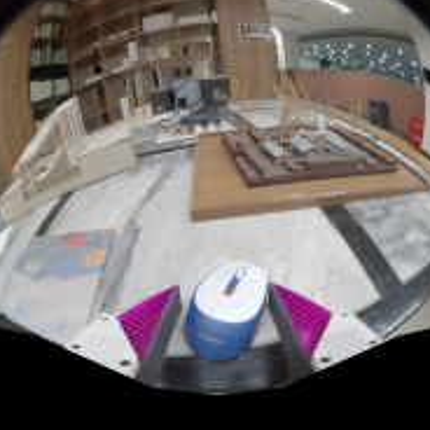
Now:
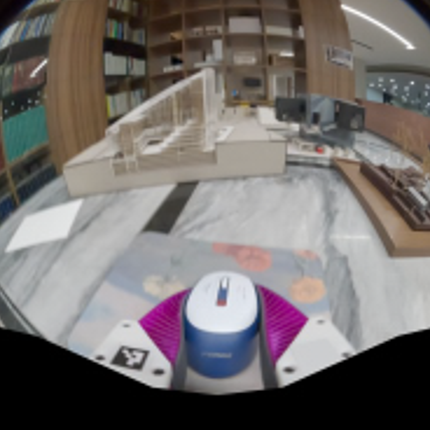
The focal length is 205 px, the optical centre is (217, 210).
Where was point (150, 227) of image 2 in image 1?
[37, 233]
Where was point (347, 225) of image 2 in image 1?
[161, 199]
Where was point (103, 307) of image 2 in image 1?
[12, 283]
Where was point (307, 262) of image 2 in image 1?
[105, 237]
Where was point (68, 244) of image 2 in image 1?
[3, 256]
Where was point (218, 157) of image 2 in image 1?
[81, 168]
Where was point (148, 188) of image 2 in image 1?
[44, 205]
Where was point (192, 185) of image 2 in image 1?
[69, 194]
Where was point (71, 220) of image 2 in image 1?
[4, 241]
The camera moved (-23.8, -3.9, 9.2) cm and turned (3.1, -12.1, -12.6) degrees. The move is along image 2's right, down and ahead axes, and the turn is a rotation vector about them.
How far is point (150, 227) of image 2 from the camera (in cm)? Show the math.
Same point in image 1: (37, 233)
Lens distortion: too large to triangulate
Depth by eye ≈ 31.2 cm
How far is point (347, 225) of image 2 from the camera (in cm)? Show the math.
Same point in image 1: (161, 199)
Lens distortion: too large to triangulate
Depth by eye ≈ 29.5 cm
